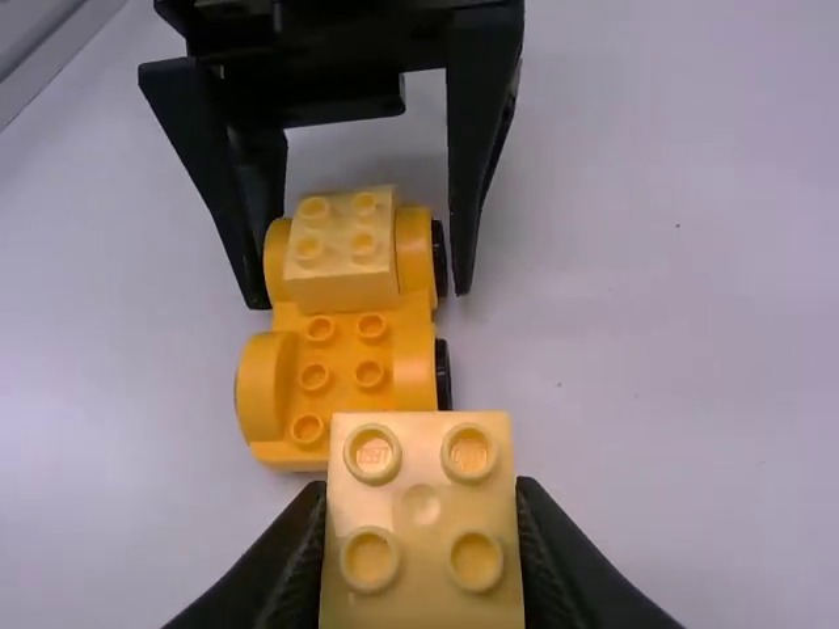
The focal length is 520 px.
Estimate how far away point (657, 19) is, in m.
0.27
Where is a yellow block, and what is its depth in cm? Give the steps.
Location: (421, 523)
Edge pixels: (327, 519), (517, 519)
Apparent size = 517 - 327 = 190 px
Real size: about 3.1 cm
Depth = focal length * real size / apparent size = 520 * 3.1 / 190 = 8.5 cm
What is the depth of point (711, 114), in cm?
22.2
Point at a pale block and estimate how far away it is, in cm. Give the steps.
Location: (341, 249)
Edge pixels: (287, 253), (393, 248)
Apparent size = sqrt((393 - 287)^2 + (253 - 248)^2) = 106 px
Real size: about 3.1 cm
Depth = focal length * real size / apparent size = 520 * 3.1 / 106 = 15.2 cm
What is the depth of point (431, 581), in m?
0.08
